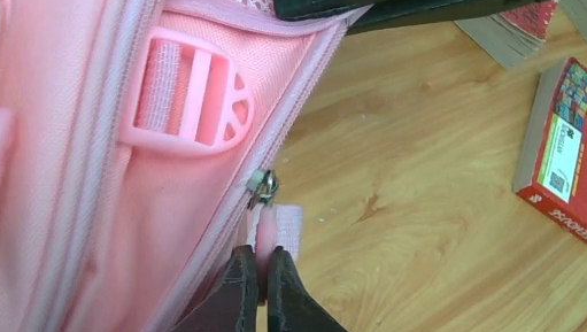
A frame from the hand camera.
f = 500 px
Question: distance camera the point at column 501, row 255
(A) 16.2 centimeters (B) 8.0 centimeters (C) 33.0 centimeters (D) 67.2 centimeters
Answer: C

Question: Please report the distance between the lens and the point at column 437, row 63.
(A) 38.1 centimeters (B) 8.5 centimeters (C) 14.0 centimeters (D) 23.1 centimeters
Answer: A

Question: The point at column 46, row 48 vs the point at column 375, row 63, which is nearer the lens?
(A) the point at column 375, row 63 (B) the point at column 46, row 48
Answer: B

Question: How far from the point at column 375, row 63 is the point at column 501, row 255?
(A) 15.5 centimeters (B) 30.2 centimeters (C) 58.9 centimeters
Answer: A

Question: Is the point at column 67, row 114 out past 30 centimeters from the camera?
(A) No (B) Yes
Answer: A

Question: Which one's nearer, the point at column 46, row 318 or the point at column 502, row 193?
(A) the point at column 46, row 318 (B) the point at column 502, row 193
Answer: A

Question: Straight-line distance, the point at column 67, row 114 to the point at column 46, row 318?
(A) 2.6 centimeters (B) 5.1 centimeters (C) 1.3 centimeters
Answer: B

